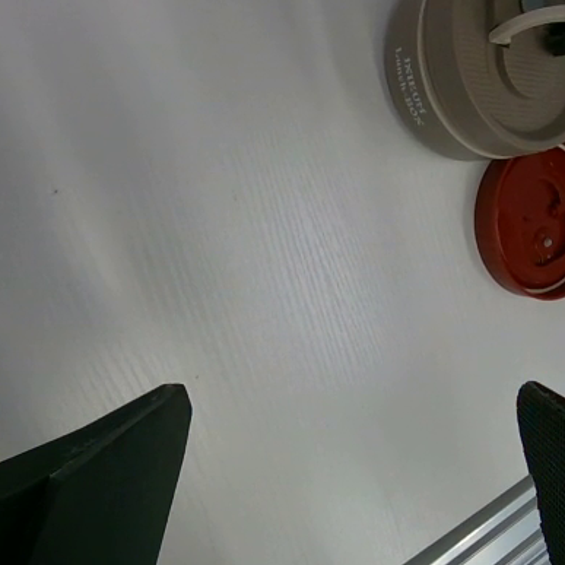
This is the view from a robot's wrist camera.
Suppose the image were accidentally flipped top-to-bottom. On which side of centre would the red lid then be, right or left?
A) right B) left
A
Seen from the camera, would moving leftward make the gripper's sideways miss of the red lid worse?
A) yes B) no
A
